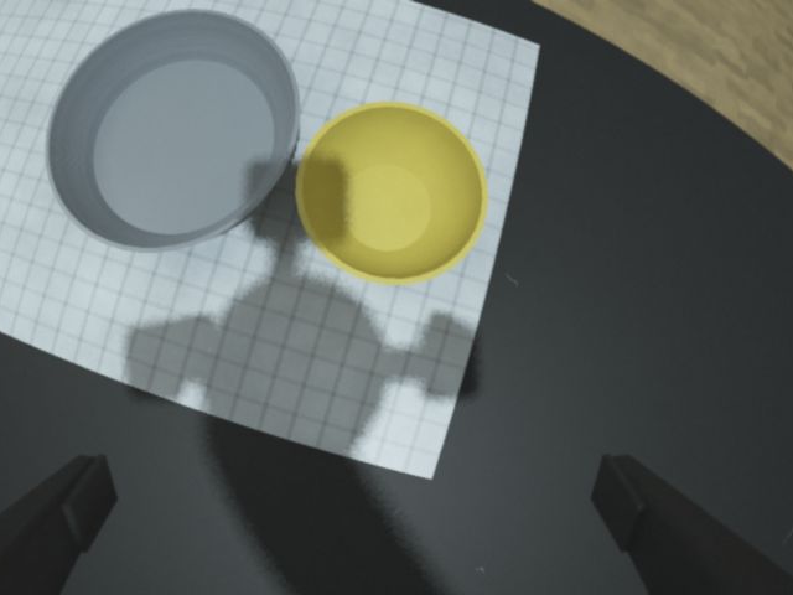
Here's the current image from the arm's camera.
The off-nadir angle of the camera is 10 degrees.
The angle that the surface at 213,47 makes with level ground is 64 degrees.
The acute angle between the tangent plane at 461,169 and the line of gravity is 22 degrees.
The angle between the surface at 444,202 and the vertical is 45 degrees.
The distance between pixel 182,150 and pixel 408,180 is 12 cm.
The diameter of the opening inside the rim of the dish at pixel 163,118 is 13 cm.
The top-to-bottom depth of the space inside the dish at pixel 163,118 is 3 cm.
